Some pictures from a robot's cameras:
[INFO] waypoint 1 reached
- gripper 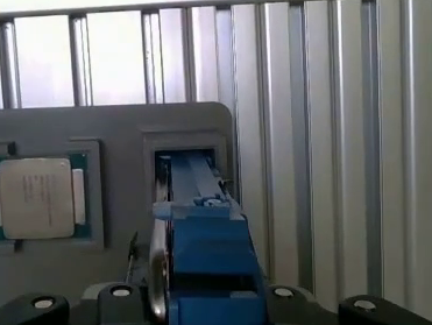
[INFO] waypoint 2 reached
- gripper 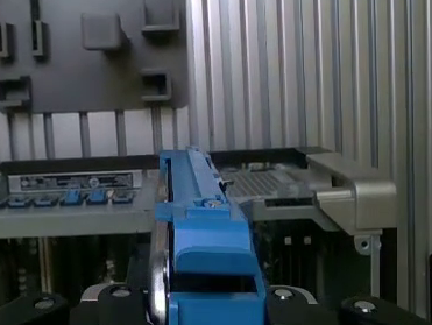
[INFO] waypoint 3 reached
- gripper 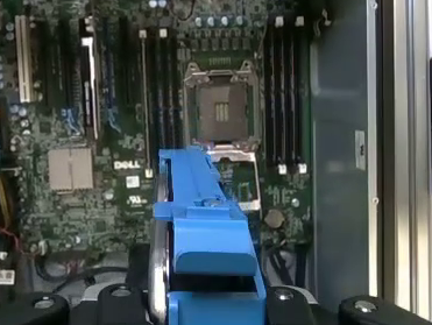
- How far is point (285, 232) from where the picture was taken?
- 20.5 in
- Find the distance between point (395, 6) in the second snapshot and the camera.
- 20.4 in
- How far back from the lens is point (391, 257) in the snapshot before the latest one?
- 15.1 in
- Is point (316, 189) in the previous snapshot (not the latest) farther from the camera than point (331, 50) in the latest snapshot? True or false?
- false
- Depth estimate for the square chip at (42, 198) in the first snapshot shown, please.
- 9.1 in
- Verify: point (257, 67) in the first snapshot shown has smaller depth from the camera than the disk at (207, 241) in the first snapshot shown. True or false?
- false
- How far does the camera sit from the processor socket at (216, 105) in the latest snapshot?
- 19.0 in
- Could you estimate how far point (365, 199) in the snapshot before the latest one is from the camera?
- 14.3 in
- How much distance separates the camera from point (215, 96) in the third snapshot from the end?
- 10.1 in
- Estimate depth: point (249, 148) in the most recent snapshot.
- 19.5 in
